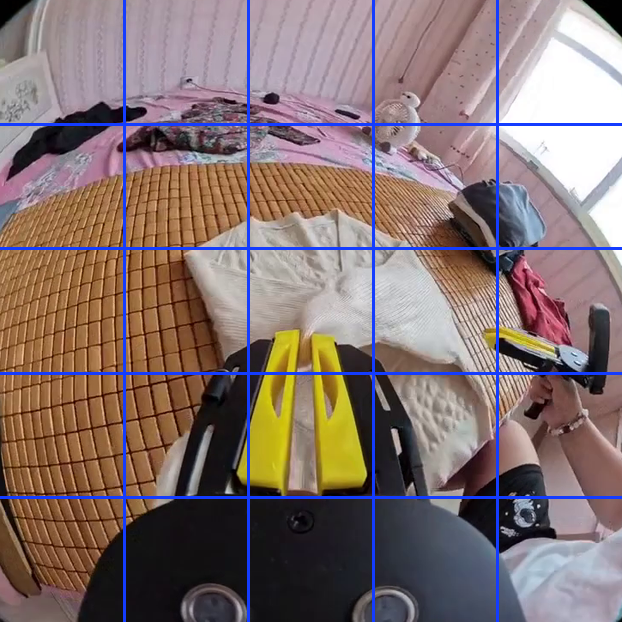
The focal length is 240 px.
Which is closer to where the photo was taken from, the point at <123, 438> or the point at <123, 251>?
The point at <123, 438>
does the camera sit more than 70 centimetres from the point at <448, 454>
No
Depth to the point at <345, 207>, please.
About 53.7 centimetres
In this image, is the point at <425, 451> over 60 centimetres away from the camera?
No
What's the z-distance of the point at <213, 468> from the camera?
About 5.7 centimetres
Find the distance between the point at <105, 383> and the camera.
About 21.9 centimetres
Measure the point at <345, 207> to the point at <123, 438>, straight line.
About 58.7 centimetres
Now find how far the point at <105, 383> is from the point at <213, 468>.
About 27.5 centimetres
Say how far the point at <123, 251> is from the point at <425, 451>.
About 54.9 centimetres
